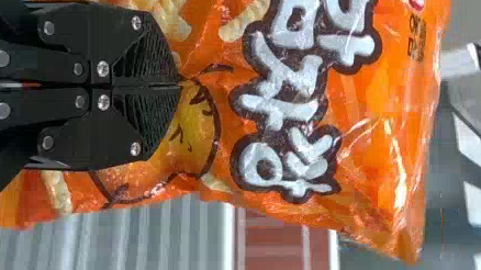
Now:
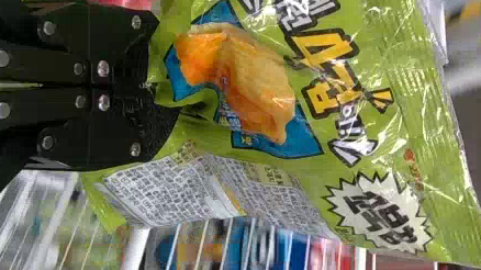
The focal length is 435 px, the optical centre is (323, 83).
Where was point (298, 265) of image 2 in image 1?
hidden
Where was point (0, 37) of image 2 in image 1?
on the gripper
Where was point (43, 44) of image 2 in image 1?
on the gripper
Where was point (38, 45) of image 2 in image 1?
on the gripper
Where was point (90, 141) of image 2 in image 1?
on the gripper
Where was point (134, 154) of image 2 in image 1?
on the gripper
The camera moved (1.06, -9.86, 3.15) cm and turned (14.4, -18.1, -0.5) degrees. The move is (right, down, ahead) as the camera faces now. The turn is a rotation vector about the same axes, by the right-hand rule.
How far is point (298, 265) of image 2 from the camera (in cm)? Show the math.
Same point in image 1: hidden, so can't triangulate
Estimated depth ~ 45.0 cm
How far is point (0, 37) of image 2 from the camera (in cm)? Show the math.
Same point in image 1: it moves with the camera, so can't triangulate
Estimated depth ~ 10.7 cm
